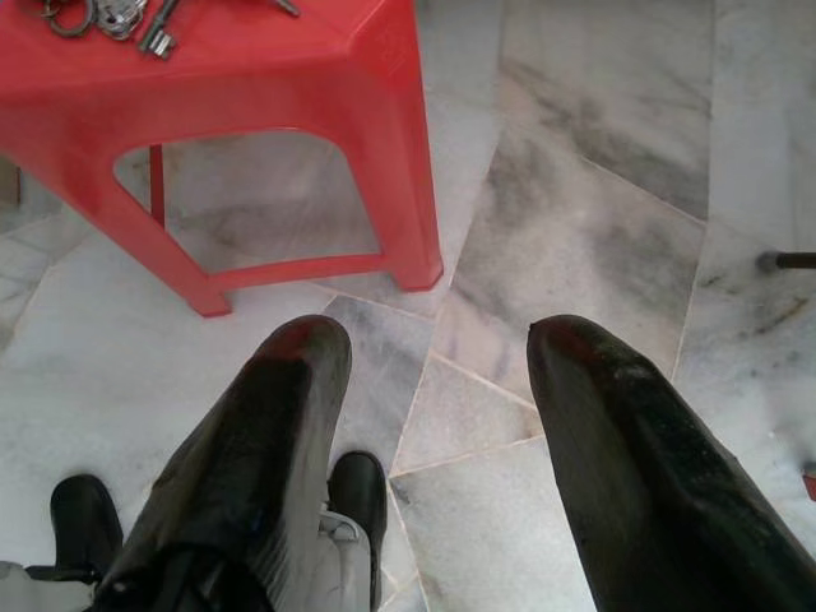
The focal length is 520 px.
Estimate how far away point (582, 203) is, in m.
0.718
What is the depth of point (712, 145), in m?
0.738
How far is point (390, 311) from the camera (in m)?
0.683
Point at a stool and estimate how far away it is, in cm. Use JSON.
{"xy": [269, 89], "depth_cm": 27.8}
